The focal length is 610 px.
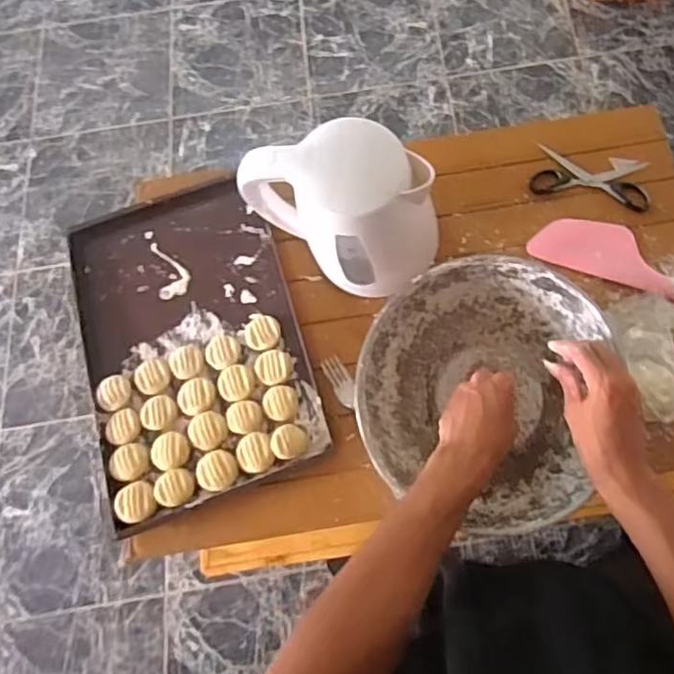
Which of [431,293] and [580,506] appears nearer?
[580,506]

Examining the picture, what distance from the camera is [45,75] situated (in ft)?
5.992

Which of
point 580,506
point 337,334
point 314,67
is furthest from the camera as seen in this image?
point 314,67

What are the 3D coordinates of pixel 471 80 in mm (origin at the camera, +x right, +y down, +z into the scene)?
(378, -721, 1572)

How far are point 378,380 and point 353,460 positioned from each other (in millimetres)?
101

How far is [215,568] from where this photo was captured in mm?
1180

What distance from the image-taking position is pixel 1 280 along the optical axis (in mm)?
1710

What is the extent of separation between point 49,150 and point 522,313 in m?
1.568

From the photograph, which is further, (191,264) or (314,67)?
(314,67)

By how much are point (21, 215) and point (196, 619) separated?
1091 mm

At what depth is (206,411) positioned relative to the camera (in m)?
0.746

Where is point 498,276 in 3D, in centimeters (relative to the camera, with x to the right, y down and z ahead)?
(18.3, -6.9, 65.7)

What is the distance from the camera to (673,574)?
18.66 inches

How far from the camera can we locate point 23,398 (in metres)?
1.651

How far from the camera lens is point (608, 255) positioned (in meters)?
0.689

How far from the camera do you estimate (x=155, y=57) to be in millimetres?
1771

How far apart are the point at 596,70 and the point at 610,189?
1.048 meters

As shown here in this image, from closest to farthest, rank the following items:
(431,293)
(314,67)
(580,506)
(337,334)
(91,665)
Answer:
(580,506)
(431,293)
(337,334)
(91,665)
(314,67)

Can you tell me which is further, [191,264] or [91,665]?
[91,665]

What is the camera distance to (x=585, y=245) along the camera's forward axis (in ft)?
2.291

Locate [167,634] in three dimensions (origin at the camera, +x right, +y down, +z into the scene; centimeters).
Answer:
(-32.3, 58.7, 147.8)

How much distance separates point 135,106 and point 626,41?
1408mm

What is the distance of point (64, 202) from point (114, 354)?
3.754 feet
